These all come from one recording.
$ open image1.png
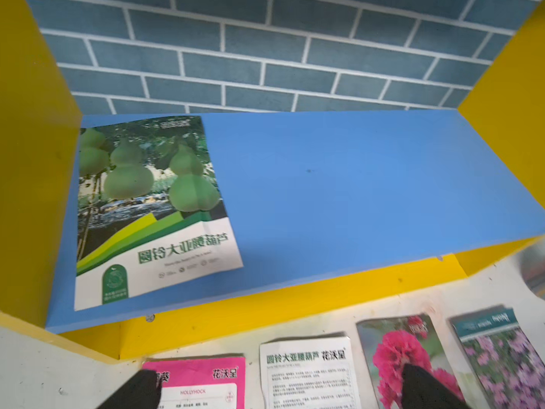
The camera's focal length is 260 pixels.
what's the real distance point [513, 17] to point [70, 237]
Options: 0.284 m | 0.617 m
0.617 m
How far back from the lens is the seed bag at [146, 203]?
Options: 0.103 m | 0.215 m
0.215 m
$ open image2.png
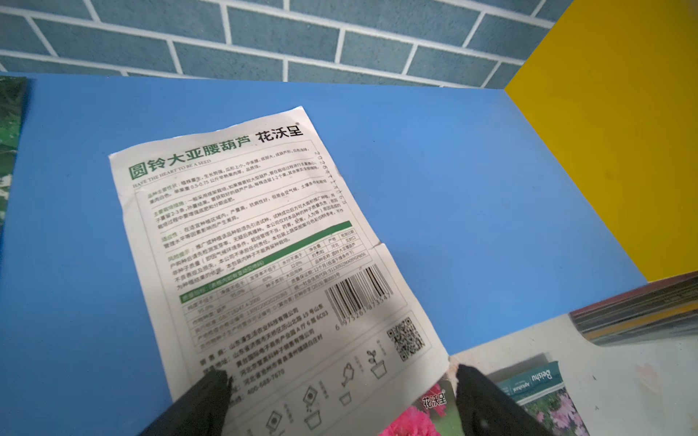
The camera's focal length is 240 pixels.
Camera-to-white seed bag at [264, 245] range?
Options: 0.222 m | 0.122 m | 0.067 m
0.122 m
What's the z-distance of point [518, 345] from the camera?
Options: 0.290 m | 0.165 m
0.290 m
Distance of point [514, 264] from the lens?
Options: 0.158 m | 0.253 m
0.158 m
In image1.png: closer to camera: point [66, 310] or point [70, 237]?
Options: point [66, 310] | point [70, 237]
point [66, 310]
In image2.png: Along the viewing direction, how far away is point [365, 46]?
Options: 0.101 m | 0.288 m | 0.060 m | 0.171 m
0.288 m
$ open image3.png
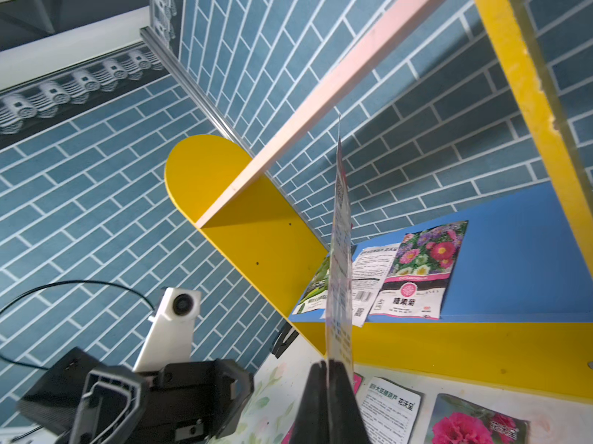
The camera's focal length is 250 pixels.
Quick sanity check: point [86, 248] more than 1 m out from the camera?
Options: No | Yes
No
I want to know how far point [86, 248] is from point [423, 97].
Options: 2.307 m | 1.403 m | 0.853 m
0.853 m
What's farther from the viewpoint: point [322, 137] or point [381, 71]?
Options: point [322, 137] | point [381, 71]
point [322, 137]
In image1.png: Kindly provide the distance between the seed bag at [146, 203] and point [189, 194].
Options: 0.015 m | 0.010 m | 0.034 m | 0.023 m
0.034 m
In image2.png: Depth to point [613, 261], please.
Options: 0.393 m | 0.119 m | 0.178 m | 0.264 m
0.178 m
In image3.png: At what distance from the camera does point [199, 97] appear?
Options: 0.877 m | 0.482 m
0.877 m
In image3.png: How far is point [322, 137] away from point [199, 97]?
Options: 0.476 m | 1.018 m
0.476 m
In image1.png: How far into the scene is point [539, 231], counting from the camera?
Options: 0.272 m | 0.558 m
0.272 m
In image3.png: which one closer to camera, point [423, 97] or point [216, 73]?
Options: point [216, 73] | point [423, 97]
point [423, 97]
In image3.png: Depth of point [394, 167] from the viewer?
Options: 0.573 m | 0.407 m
0.573 m
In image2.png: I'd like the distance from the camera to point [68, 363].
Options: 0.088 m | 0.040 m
0.088 m
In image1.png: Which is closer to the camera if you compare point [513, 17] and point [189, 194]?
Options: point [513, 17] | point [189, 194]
point [189, 194]
